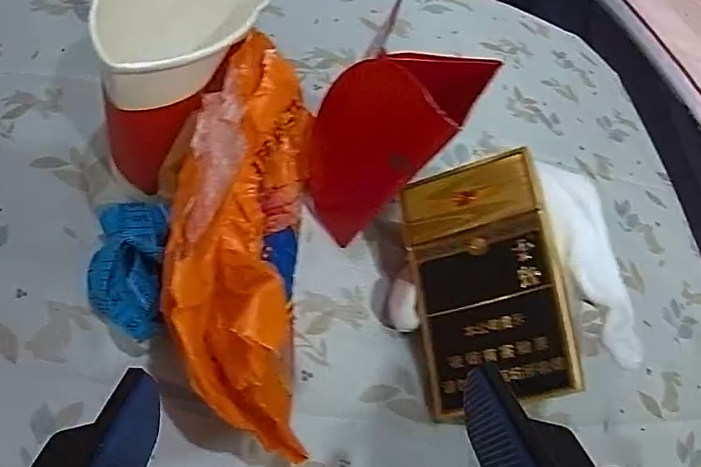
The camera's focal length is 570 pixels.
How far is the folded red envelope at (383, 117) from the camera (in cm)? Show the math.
Physical size ~ 4.3 cm
Endpoints: (339, 74), (428, 161)
Size in the image = sqrt((428 - 339)**2 + (161 - 74)**2) = 124 px
Depth = focal length * physical size / size in the image = 570 * 4.3 / 124 = 19.8 cm
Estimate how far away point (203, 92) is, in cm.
17.3
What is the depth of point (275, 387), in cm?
15.1
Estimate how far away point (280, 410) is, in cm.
15.6
